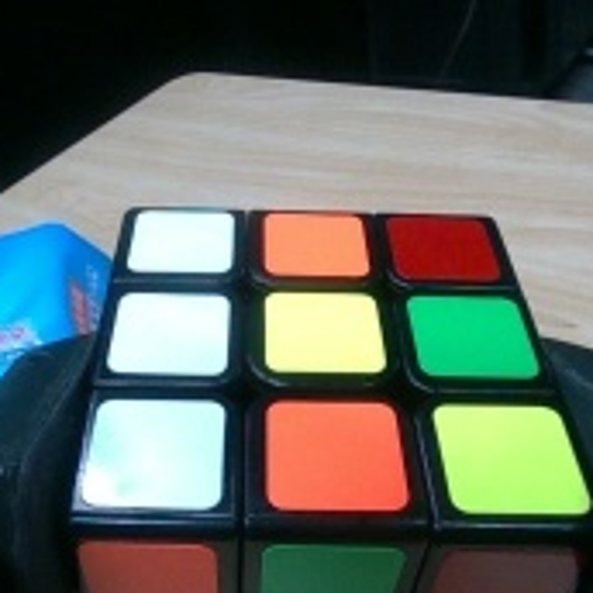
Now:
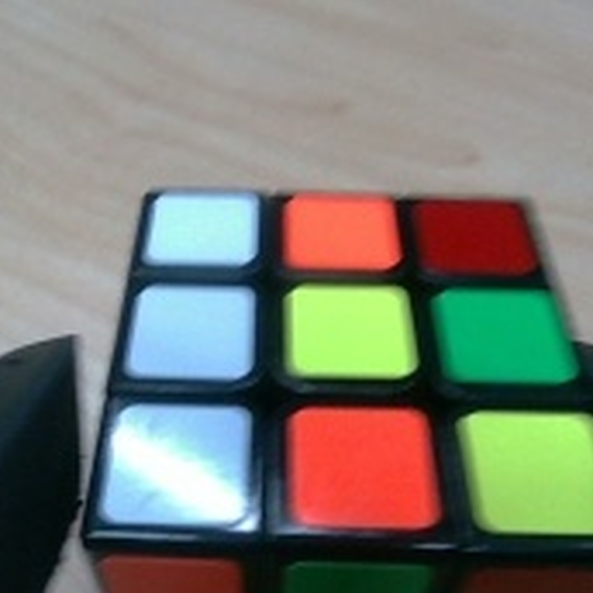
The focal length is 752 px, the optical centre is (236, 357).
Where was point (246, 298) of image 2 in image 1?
moved
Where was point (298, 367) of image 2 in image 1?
moved
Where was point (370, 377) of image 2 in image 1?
moved
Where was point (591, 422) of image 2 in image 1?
on the gripper
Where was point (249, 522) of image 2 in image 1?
moved
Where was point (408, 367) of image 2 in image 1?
moved
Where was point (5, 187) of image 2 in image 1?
out of view
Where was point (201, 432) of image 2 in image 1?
moved
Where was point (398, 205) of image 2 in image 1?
on the gripper
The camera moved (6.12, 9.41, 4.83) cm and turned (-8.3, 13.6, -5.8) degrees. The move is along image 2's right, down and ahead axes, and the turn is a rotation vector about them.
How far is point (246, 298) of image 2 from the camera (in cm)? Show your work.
Match in image 1: it moved, so can't triangulate
Estimated depth ≈ 8.1 cm
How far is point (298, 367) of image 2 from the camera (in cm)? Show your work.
Match in image 1: it moved, so can't triangulate
Estimated depth ≈ 7.4 cm
